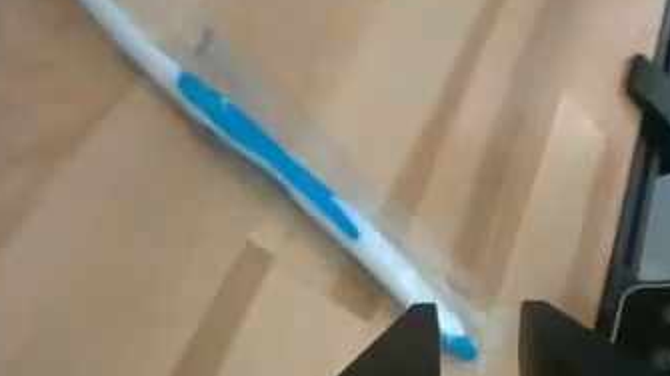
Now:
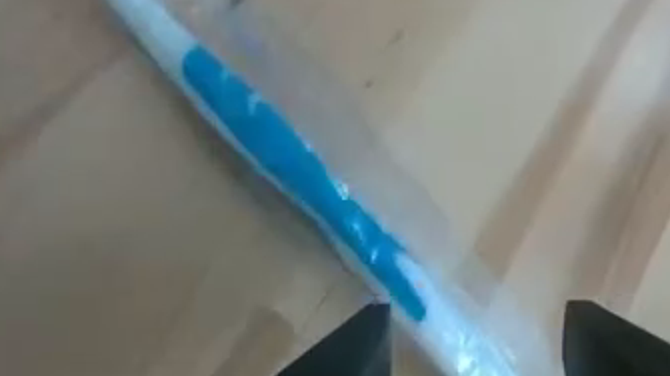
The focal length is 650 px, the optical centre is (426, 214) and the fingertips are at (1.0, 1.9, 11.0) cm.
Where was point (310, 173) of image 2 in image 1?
[270, 144]
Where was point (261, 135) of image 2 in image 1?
[235, 122]
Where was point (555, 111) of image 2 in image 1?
[434, 101]
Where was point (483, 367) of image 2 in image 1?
[410, 274]
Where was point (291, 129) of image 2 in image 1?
[253, 119]
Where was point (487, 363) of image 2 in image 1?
[412, 271]
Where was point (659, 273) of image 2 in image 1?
[534, 215]
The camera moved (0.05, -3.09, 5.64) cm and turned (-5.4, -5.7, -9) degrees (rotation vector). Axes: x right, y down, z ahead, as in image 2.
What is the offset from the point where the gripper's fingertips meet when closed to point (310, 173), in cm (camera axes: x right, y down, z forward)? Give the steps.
In image 1: (270, 144)
Lens distortion: small
Without the rotation = (270, 144) rotated by (5.4, 5.7, 9) degrees = (352, 65)
Parallax in y = 65 - 173 = -108 px
Pixels from centre = 65 - 214 = -149 px
Depth = (focal length · move down - pixels from centre · move ahead) / parallax = (650 · (-3.09) - (-149) · 5.64) / (-108) = (-2008.5 - (-840.36)) / (-108) = -1168.14 / (-108) = 10.8 cm
Right of the camera = (x - centre x) · depth / focal length = (310 - 426) · 10.8 / 650 = -1.9 cm
Down from the camera = (y - centre y) · depth / focal length = (173 - 214) · 10.8 / 650 = -0.7 cm
From the fingertips = (right, down, depth) - fingertips = (-1.9, -0.7, 10.8) - (1.0, 1.9, 11.0) = (-2.9, -2.6, -0.2) cm
Would the fingertips close on that exact spot? no
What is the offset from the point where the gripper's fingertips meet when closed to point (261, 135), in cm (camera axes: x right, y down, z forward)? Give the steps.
In image 1: (235, 122)
Lens distortion: small
Without the rotation = (235, 122) rotated by (5.4, 5.7, 9) degrees = (322, 38)
Parallax in y = 38 - 135 = -97 px
Pixels from centre = 38 - 214 = -176 px
Depth = (focal length · move down - pixels from centre · move ahead) / parallax = (650 · (-3.09) - (-176) · 5.64) / (-97) = (-2008.5 - (-992.64)) / (-97) = -1015.86 / (-97) = 10.5 cm
Right of the camera = (x - centre x) · depth / focal length = (261 - 426) · 10.5 / 650 = -2.7 cm
Down from the camera = (y - centre y) · depth / focal length = (135 - 214) · 10.5 / 650 = -1.3 cm
From the fingertips = (right, down, depth) - fingertips = (-2.7, -1.3, 10.5) - (1.0, 1.9, 11.0) = (-3.7, -3.2, -0.5) cm
Would the fingertips close on that exact spot? no
